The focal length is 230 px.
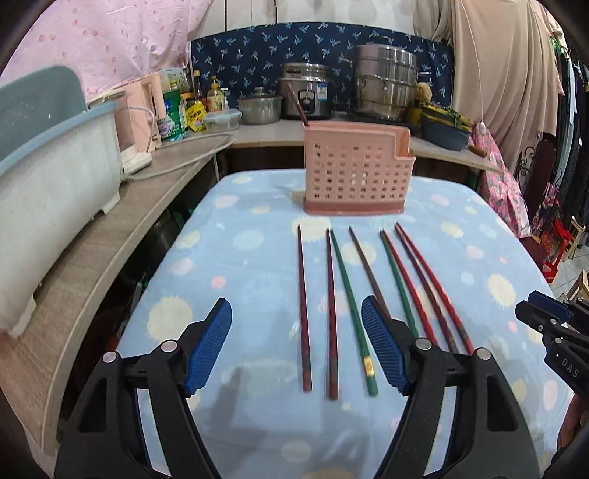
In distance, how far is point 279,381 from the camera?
17.7 centimetres

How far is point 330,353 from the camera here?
0.197m

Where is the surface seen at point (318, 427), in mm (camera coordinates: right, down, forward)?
(20, 159, 141)

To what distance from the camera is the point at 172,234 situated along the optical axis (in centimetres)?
53.7

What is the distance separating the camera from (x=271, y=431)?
0.455 feet

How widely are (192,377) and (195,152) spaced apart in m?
0.540

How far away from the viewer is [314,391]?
169mm

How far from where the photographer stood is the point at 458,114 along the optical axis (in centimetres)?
58.4

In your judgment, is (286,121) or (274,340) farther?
(286,121)

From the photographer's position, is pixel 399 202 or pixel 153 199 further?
pixel 399 202

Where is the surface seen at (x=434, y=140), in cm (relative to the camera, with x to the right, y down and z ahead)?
(55.5, -39.3, 71.6)

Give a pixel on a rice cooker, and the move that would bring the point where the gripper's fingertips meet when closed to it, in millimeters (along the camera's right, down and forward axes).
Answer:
(307, 96), offset (49, -609, 653)

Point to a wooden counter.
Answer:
(92, 265)

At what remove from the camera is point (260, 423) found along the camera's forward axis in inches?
5.68

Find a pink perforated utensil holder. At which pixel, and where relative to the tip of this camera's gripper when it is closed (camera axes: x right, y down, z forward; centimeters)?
(355, 176), offset (9.4, -13.2, 20.5)

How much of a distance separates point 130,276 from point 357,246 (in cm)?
54.1

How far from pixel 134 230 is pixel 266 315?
0.692 ft

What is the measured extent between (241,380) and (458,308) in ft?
0.858

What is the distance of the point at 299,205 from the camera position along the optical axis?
0.402 m

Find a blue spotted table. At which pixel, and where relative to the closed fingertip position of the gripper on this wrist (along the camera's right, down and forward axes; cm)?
[239,265], offset (-7.3, 0.1, 16.1)

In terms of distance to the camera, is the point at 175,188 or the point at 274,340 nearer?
the point at 274,340
